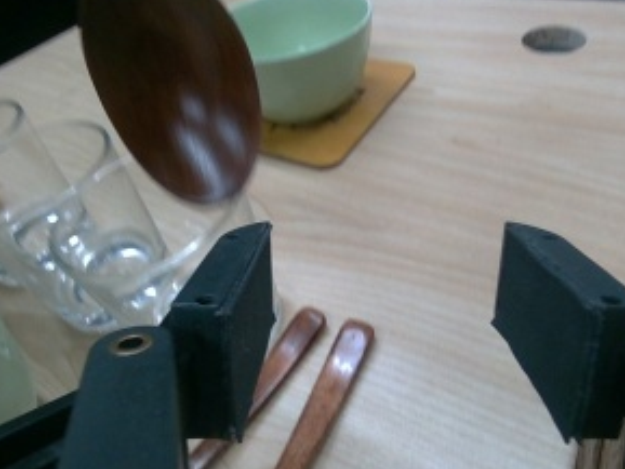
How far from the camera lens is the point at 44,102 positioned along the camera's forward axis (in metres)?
0.47

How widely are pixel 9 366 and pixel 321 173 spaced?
192 millimetres

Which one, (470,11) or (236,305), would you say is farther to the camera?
(470,11)

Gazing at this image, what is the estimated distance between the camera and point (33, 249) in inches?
8.83

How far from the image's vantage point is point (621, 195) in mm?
243

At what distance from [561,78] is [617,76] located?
0.123 ft

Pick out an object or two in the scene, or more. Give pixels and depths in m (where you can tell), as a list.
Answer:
- tan square coaster (344, 130): 0.329 m
- pale green bowl (308, 39)

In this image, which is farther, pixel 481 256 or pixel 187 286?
pixel 481 256

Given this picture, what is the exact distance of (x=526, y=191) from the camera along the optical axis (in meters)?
0.26

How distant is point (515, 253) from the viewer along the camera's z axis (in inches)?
3.64

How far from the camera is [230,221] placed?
16.8 cm

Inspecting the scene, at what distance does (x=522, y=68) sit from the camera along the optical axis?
1.139ft

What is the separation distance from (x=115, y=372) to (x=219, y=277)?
0.02m

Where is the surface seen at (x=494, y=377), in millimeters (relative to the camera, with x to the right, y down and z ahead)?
(76, 60, 192)

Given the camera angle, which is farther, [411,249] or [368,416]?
[411,249]

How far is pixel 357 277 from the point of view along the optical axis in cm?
24.2

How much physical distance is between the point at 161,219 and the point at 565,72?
301 mm

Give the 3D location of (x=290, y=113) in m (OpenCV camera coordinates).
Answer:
(-0.014, -0.083, 0.323)
